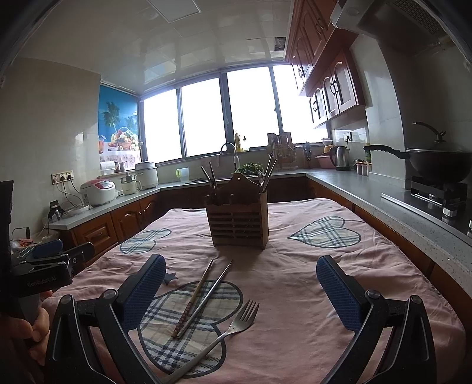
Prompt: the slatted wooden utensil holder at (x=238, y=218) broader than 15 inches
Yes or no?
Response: no

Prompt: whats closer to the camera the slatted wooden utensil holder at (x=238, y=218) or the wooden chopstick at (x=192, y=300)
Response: the wooden chopstick

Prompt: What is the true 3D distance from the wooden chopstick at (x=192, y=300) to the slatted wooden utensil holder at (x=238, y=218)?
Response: approx. 8.8 inches

